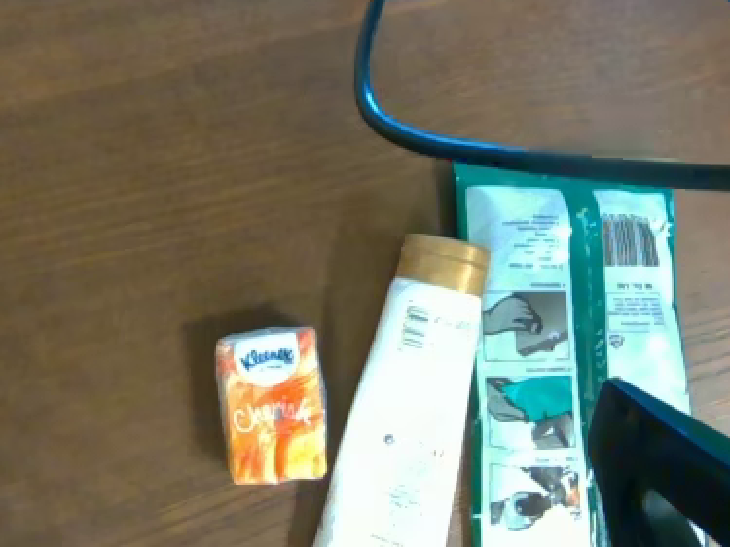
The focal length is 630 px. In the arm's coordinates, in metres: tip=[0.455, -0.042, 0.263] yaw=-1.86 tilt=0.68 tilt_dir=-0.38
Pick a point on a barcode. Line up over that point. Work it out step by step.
Barcode: at (627, 234)
Spot straight below the gripper: (244, 361)
Error right in the image: about 0.227 m
Error up in the image: about 0.075 m
Image right, in the arm's axes = (cos(yaw), sin(yaw)) = (cos(-1.86), sin(-1.86)) = (-0.285, -0.958)
Image up, in the arm's axes = (-sin(yaw), cos(yaw)) = (0.958, -0.285)
Move = error right * image right + error up * image up = 0.227 * (-0.285, -0.958) + 0.075 * (0.958, -0.285) = (0.007, -0.239) m
Target = tip + move = (0.455, -0.042) + (0.007, -0.239) = (0.462, -0.281) m
Length of the move = sqrt(0.007^2 + (-0.239)^2) = 0.239 m
Lined up already (within 0.02 m)? 0.239 >= 0.02, so no
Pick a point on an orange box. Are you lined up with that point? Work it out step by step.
Orange box: at (269, 378)
Spot straight below the gripper: (244, 361)
Error right in the image: about 0.013 m
Error up in the image: about -0.009 m
Image right, in the arm's axes = (cos(yaw), sin(yaw)) = (cos(-1.86), sin(-1.86)) = (-0.285, -0.958)
Image up, in the arm's axes = (-sin(yaw), cos(yaw)) = (0.958, -0.285)
Move = error right * image right + error up * image up = 0.013 * (-0.285, -0.958) + (-0.009) * (0.958, -0.285) = (-0.012, -0.010) m
Target = tip + move = (0.455, -0.042) + (-0.012, -0.010) = (0.443, -0.052) m
Length of the move = sqrt((-0.012)^2 + (-0.010)^2) = 0.016 m
Lined up (within 0.02 m)? 0.016 < 0.02, so yes
